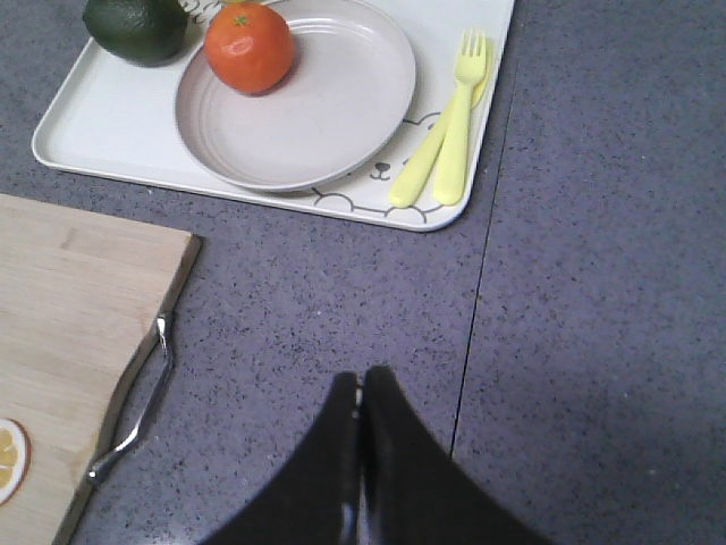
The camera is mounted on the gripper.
Query: Depth ordering question: the surface at [343, 523] in front of the surface at [575, 32] relative to the camera?
Result: yes
Query: Taking depth into account, what's the distance between the surface at [414, 521] and the surface at [566, 35]?
Result: approximately 485 mm
Query: Compared with the surface at [566, 35], is the surface at [608, 220] farther from the camera?
Result: no
Query: Can you measure the surface at [608, 220] to the surface at [343, 523]?
Result: approximately 374 mm
Query: From where this photo was taken, how far away is the surface at [414, 521]?
Result: approximately 64 mm
Query: what is distance of the surface at [453, 134] to the camera
Result: approximately 423 mm
